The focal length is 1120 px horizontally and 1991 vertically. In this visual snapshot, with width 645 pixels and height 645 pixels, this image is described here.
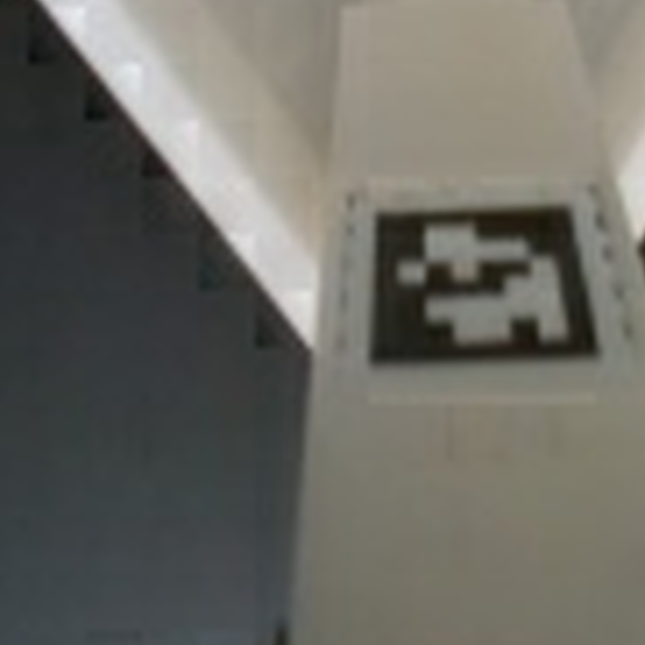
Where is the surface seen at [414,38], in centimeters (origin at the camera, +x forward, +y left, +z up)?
(13.4, -1.1, 1.9)

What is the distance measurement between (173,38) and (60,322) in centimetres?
4.6

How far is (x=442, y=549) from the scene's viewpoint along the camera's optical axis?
0.246 feet

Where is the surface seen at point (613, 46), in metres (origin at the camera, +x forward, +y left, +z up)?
(0.181, -0.048, 0.026)

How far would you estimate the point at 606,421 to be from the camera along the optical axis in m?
0.08

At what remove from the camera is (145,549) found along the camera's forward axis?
21.2 centimetres

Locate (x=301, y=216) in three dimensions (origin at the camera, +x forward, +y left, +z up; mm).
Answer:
(172, 3, 9)

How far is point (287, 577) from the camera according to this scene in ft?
0.69

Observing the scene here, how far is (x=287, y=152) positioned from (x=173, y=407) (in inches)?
1.57

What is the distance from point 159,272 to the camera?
0.653ft

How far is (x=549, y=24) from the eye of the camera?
0.15 meters

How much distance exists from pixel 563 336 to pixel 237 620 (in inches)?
5.30

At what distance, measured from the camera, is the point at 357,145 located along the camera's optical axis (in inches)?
4.40

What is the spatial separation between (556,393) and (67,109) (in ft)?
0.42

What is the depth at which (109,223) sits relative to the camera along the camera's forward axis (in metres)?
0.20

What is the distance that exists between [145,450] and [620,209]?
0.12 metres

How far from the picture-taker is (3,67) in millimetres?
192
